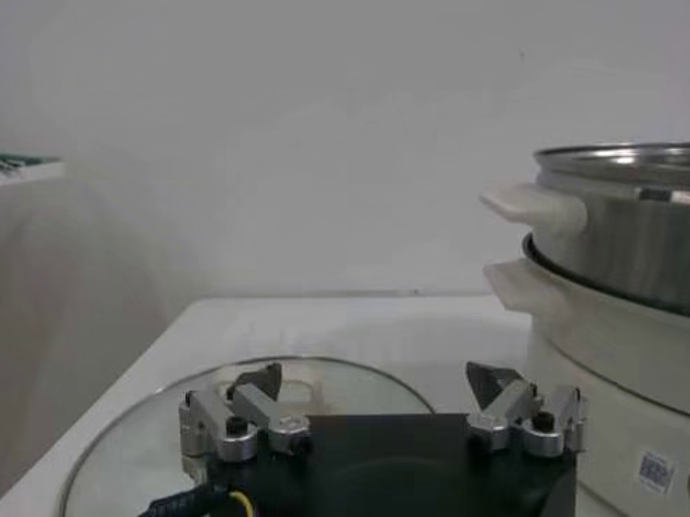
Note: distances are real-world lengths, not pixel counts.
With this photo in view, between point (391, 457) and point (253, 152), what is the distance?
21.58 inches

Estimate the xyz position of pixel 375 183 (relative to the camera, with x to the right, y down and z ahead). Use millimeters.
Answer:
(43, -104, 640)

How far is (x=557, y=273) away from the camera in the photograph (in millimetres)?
284

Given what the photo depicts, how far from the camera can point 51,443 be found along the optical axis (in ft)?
2.62

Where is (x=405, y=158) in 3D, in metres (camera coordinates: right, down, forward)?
(0.082, -0.136, 0.627)

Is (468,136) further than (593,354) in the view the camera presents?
Yes

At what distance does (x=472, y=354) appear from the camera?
50.0 centimetres

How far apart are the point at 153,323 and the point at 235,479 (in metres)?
0.64

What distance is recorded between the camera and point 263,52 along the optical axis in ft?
1.97

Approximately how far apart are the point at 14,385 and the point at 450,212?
2.499 feet

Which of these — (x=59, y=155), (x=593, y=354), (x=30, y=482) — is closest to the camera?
(x=593, y=354)

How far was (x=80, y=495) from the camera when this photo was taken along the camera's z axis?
32.0cm

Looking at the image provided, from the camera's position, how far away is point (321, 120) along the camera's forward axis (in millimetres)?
620

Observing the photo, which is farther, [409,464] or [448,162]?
[448,162]

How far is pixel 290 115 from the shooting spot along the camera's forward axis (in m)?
0.62

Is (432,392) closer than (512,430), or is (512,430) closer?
(512,430)

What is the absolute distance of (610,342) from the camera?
0.842 ft

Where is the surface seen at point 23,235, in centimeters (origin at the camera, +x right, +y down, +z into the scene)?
(-48.2, -3.5, 69.3)

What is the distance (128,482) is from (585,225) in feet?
1.15

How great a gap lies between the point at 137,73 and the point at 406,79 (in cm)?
35.8

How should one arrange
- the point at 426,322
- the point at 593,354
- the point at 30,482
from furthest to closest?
the point at 426,322 → the point at 30,482 → the point at 593,354

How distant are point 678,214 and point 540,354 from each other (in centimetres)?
13.9

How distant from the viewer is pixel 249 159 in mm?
641
